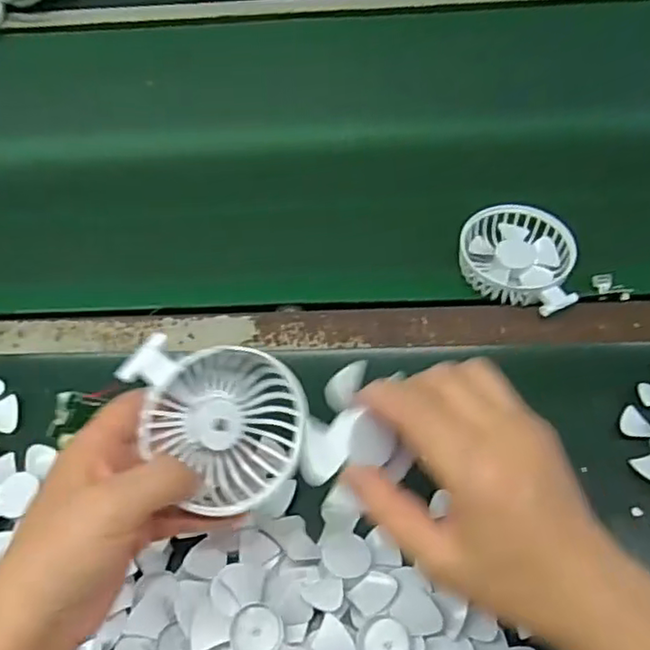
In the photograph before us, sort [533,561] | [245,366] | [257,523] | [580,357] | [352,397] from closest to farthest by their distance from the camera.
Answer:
1. [533,561]
2. [352,397]
3. [245,366]
4. [257,523]
5. [580,357]

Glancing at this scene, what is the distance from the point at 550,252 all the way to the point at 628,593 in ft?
1.07

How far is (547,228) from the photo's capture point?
1.788 ft

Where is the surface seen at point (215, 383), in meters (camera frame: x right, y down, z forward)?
(-0.064, 0.034, 0.365)

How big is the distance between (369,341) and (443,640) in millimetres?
225

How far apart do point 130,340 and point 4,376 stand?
0.10m

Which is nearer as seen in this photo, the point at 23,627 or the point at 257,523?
the point at 23,627

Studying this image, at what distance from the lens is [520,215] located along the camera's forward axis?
554 mm

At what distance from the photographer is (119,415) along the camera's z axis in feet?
1.08

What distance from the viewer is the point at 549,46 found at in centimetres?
85.0

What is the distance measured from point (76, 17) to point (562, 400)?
75.6cm

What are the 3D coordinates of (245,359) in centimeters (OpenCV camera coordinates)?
(-4.7, 2.0, 37.0)

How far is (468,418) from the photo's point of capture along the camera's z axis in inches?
10.83

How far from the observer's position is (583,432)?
46.3 centimetres

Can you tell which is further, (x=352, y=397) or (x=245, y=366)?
(x=245, y=366)

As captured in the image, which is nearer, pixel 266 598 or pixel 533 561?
pixel 533 561

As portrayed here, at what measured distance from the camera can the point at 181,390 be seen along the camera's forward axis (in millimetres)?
356

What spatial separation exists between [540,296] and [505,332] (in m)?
0.04

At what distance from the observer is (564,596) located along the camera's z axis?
260 millimetres

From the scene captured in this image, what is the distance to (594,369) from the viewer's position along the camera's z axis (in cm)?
48.3

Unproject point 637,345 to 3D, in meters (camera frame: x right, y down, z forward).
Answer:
(0.243, 0.016, 0.489)

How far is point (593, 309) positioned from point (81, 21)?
0.71 meters

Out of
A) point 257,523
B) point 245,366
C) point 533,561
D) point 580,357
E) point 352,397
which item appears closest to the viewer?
point 533,561
